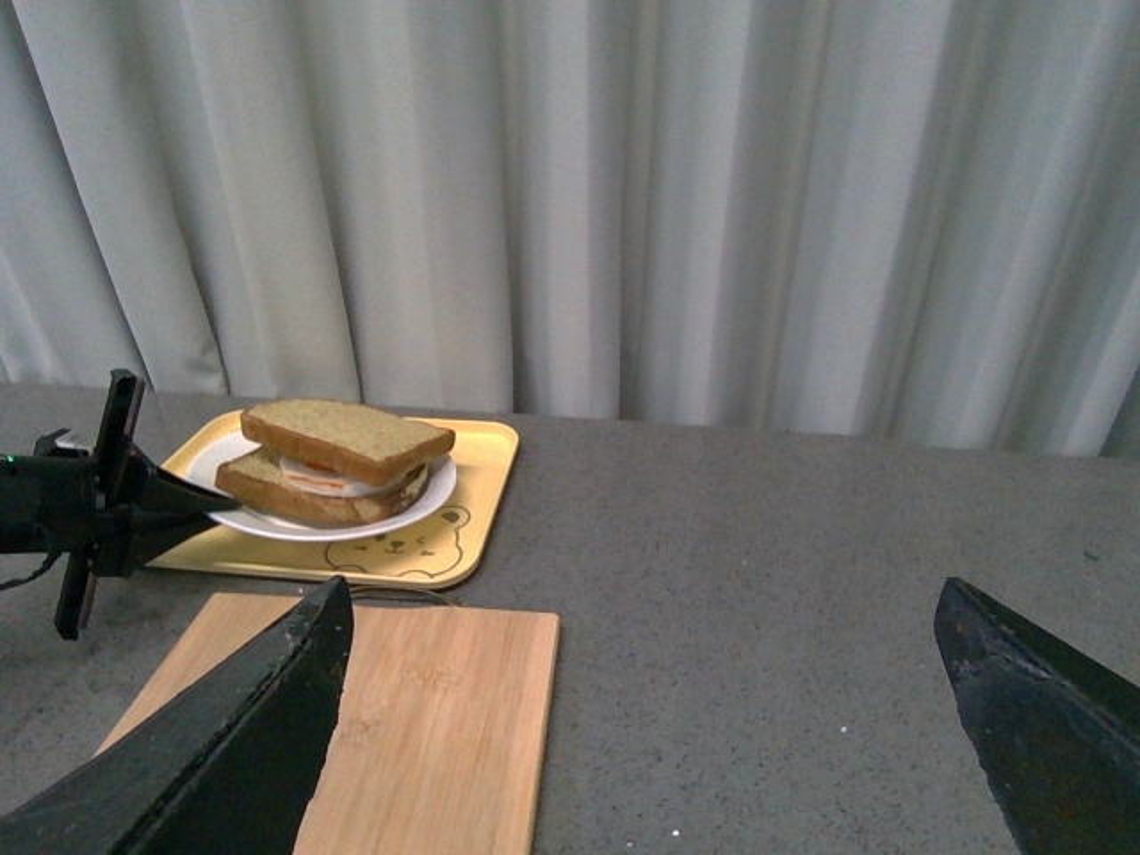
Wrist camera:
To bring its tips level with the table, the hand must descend 28.2 cm.
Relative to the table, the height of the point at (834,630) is 0.0 cm.
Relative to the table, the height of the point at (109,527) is 8.0 cm.
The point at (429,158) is 25.4 cm above the table.
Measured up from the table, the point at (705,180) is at 23.4 cm.
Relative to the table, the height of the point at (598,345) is 8.0 cm.
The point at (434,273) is 15.1 cm above the table.
